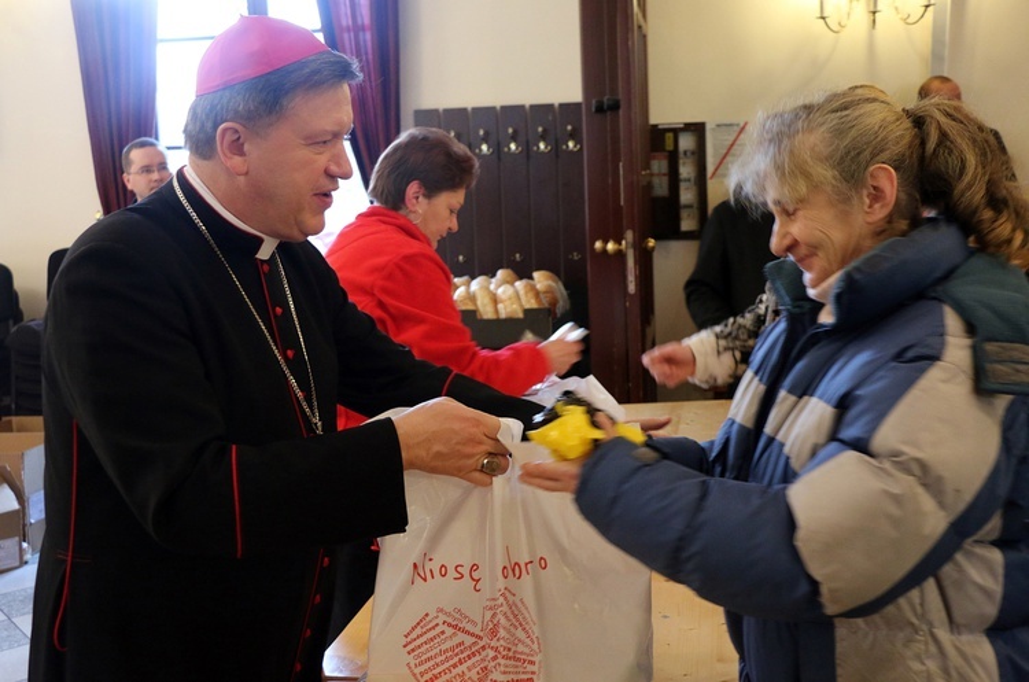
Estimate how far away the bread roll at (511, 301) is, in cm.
481.2
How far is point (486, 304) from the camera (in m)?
4.799
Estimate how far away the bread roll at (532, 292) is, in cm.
499.6
